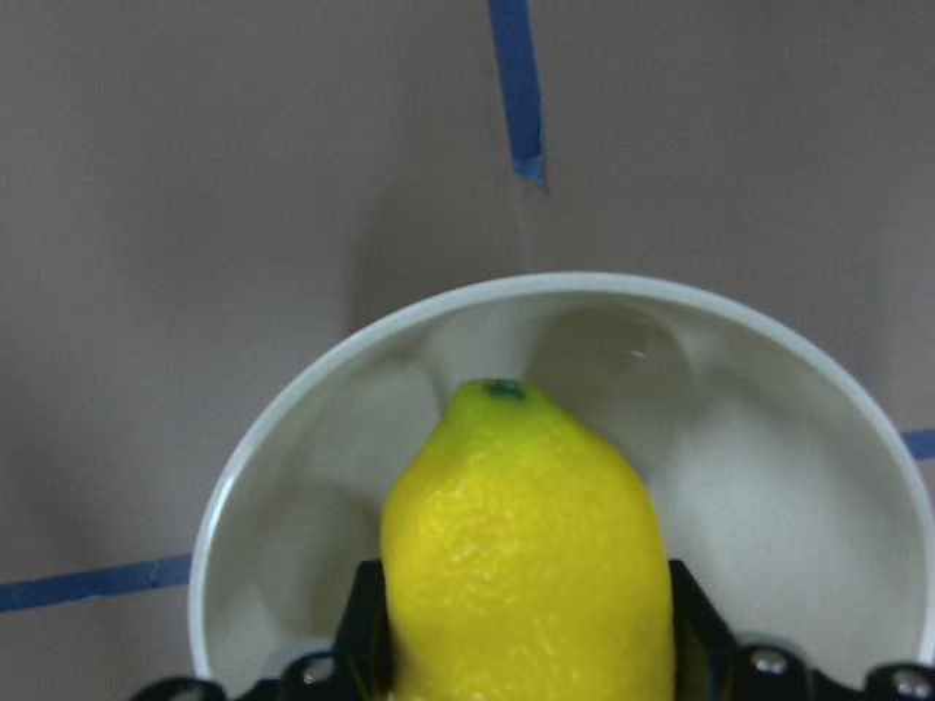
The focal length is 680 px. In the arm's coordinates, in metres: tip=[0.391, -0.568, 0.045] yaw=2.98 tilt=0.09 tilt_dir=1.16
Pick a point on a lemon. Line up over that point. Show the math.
Lemon: at (528, 555)
Where the gripper would land: (512, 505)
Gap right in the image ≈ 0.000 m
Gap up in the image ≈ 0.025 m, after correcting for the viewing angle (in raw pixels, the point is below the landing spot)
Image right, in the arm's axes = (cos(yaw), sin(yaw)) = (cos(2.98), sin(2.98)) = (-0.987, 0.161)
Image up, in the arm's axes = (-sin(yaw), cos(yaw)) = (-0.161, -0.987)
Move = gap right · image right + gap up · image up = 0.000 · (-0.987, 0.161) + 0.025 · (-0.161, -0.987) = (-0.004, -0.025) m
New position = tip + move = (0.391, -0.568) + (-0.004, -0.025) = (0.387, -0.593) m
Distance to move = √((-0.004)² + (-0.025)²) = 0.025 m
Lined up before moving (within 0.02 m)? 0.025 ≥ 0.02, so no
